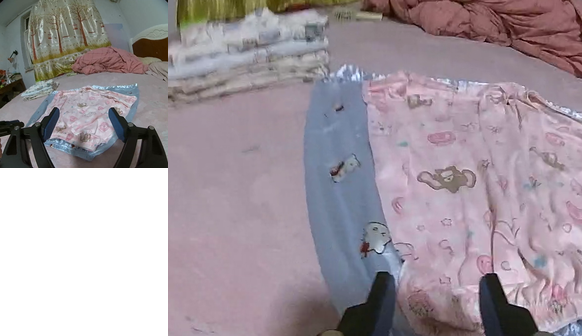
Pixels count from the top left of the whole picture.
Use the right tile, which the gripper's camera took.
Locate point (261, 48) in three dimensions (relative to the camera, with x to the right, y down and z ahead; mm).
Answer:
(-182, -187, 425)

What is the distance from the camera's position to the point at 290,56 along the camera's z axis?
0.443m

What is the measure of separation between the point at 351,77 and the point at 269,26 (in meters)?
0.167

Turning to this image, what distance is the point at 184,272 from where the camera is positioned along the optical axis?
176 millimetres

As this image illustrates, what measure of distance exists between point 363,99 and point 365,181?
0.524 ft

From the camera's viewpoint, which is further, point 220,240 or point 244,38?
point 244,38

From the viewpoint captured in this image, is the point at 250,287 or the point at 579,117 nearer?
the point at 250,287

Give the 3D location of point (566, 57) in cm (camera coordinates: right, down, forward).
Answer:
(52.3, -33.6, 70.1)

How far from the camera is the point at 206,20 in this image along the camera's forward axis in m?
0.904

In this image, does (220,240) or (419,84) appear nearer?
(220,240)

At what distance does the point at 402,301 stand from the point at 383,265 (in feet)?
0.104

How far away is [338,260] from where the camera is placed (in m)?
0.182

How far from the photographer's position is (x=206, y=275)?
0.176 metres

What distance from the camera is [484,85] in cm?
44.0

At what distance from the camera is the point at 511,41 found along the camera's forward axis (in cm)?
81.9

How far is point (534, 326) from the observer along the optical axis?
7.1 cm

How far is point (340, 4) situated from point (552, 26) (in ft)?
2.573
